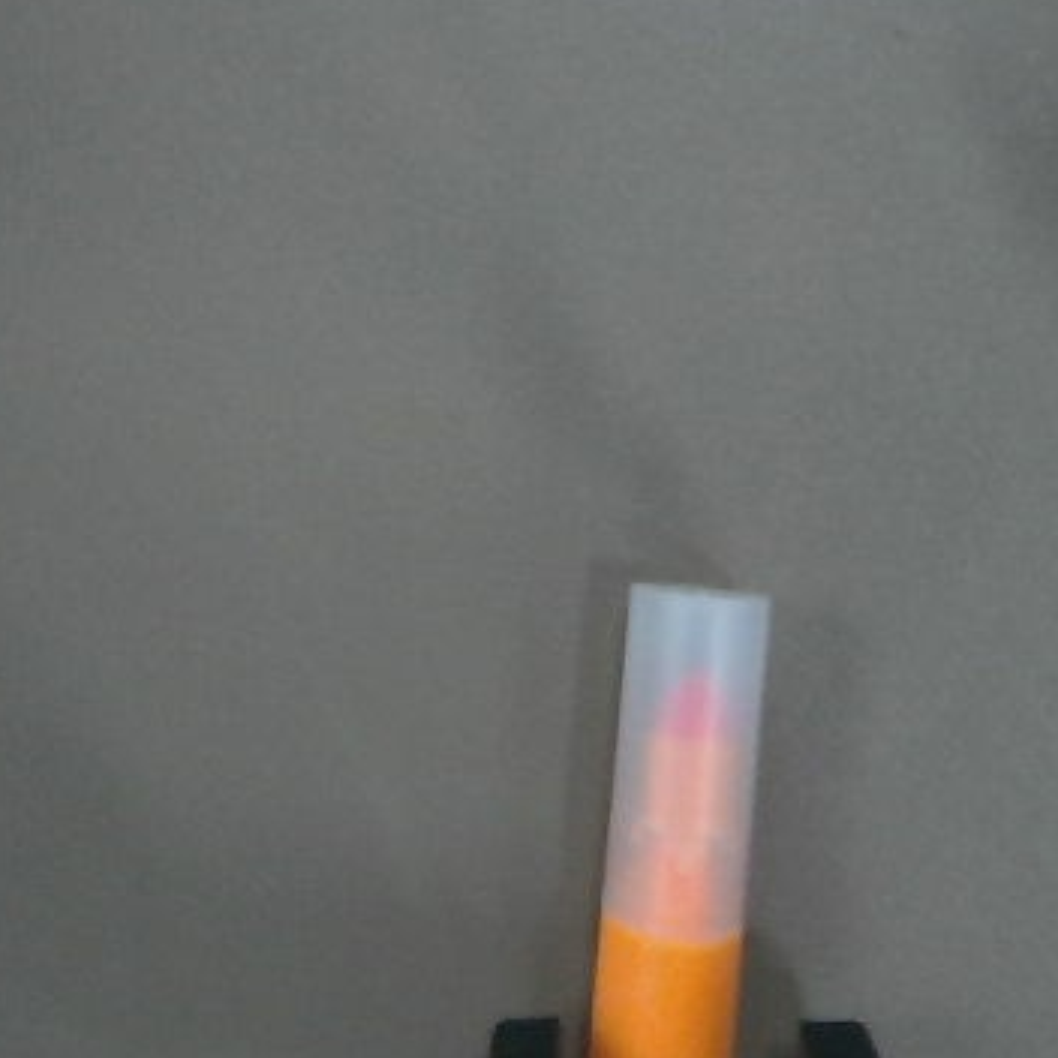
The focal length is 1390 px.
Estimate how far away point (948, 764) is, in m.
0.162
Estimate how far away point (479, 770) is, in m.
0.159
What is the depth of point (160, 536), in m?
0.159
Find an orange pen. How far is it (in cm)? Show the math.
Pixel: (692, 650)
Edges: (612, 823), (746, 835)
Apparent span = √((746 - 612)² + (835 - 823)²) = 135 px
Physical span ≈ 1.5 cm
Depth = focal length · physical span / apparent span = 1390 · 1.5 / 135 = 15.4 cm
